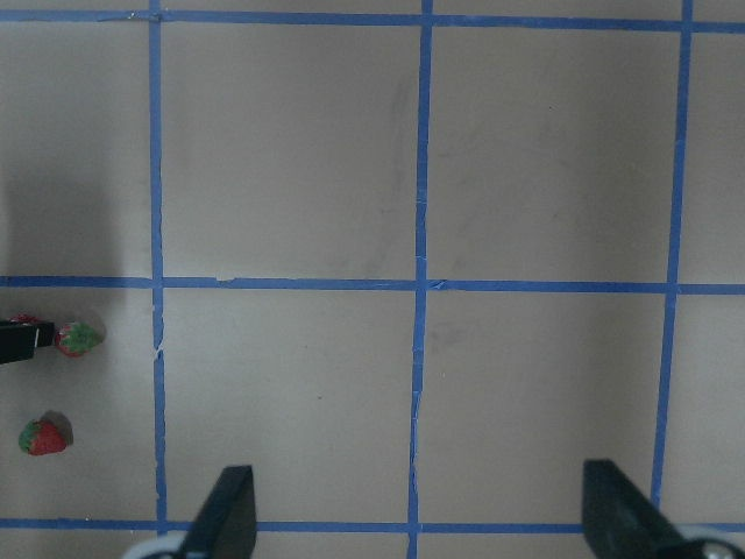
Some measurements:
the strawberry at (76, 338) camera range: 478 millimeters
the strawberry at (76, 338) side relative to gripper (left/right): left
